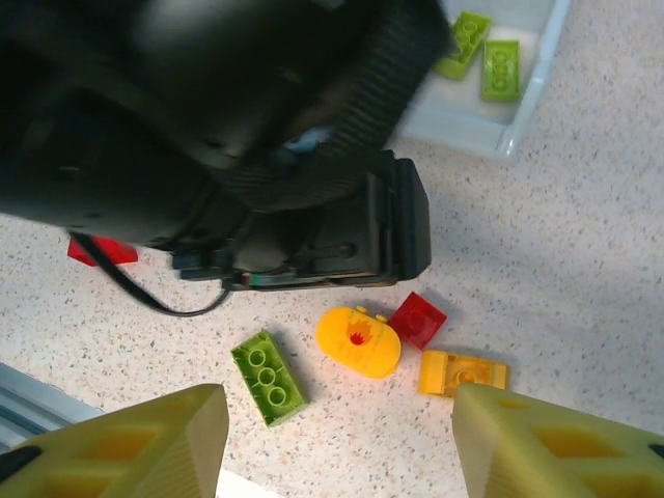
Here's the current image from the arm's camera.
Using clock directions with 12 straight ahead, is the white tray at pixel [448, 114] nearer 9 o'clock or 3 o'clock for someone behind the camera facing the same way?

3 o'clock.

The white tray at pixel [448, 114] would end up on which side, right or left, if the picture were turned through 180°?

Left.

